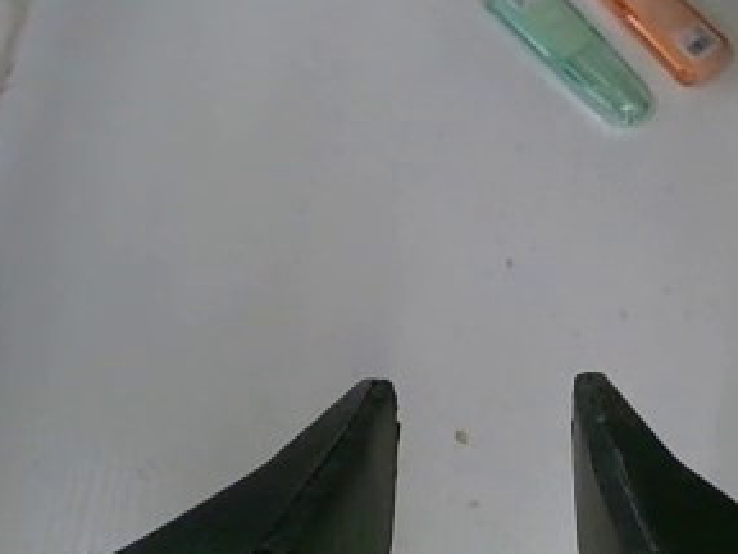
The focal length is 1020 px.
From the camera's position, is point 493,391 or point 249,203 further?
point 249,203

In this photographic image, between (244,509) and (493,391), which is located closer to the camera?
(244,509)

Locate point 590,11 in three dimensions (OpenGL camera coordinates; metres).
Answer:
(0.095, 0.114, -0.424)

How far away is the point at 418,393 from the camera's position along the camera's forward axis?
0.381m

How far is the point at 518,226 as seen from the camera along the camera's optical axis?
39.8cm

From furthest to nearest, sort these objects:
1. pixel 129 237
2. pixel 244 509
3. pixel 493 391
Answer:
pixel 129 237 → pixel 493 391 → pixel 244 509

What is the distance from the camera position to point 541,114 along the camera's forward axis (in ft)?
1.350

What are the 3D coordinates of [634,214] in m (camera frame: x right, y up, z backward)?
(0.106, 0.025, -0.396)

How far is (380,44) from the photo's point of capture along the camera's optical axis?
1.396 ft

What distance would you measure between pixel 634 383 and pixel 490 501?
70 millimetres

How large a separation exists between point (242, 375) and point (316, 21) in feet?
0.497

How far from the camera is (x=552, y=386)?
1.240 ft

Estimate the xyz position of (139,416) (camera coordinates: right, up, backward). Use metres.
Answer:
(-0.082, -0.051, -0.386)

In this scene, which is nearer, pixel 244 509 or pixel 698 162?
pixel 244 509

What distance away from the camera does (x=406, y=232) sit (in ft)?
1.313

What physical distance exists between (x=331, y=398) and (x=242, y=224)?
78 mm

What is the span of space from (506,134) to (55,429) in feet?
0.669

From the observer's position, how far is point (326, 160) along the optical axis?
0.411 meters

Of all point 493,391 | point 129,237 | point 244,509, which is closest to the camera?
point 244,509

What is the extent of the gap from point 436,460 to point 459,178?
11.2cm

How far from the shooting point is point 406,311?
39.1 cm

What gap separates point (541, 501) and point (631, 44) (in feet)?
0.637

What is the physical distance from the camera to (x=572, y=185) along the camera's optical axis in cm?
40.1
